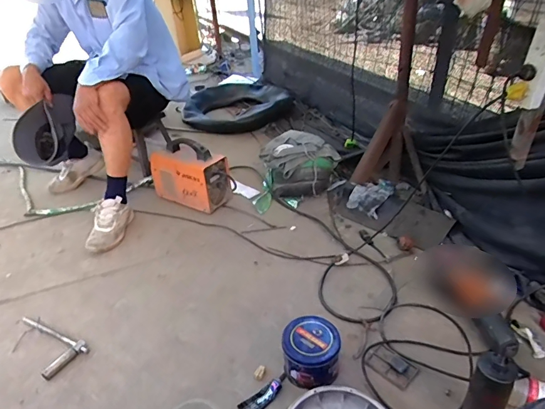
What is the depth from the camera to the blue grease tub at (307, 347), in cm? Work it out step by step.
Edge pixels: (311, 315), (311, 389)
Physical size across the view ≈ 16.2 cm
Size in the image = 389 − 315 = 74 px
Focal length ≈ 400 px
Depth = focal length × physical size / size in the image = 400 × 16.2 / 74 = 87.6 cm
